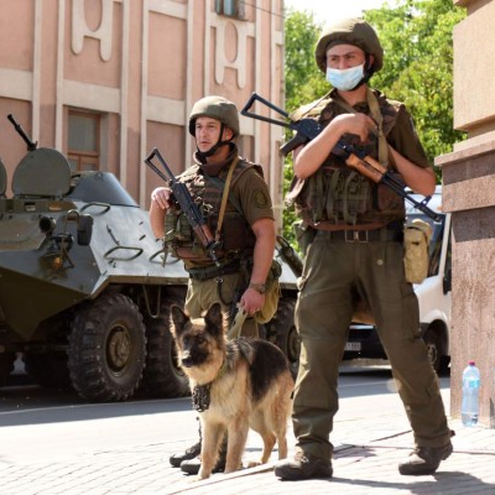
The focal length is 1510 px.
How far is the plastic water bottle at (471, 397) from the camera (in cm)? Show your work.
Edges: (471, 361), (469, 426)
Physical size ≈ 39.2 cm
Apparent size = √((471 − 469)² + (426 − 361)²) = 65 px
Depth = focal length × physical size / apparent size = 1510 × 39.2 / 65 = 910.6 cm
